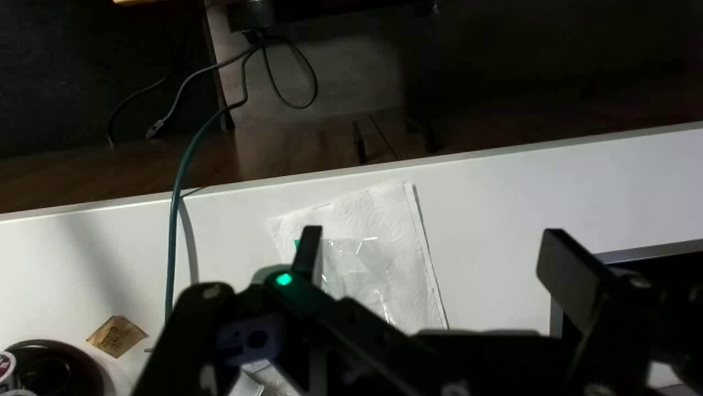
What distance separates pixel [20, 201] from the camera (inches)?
23.4

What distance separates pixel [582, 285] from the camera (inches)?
5.2

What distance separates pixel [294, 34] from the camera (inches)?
49.7

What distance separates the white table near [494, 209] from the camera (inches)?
20.4

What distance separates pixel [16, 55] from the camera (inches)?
48.3

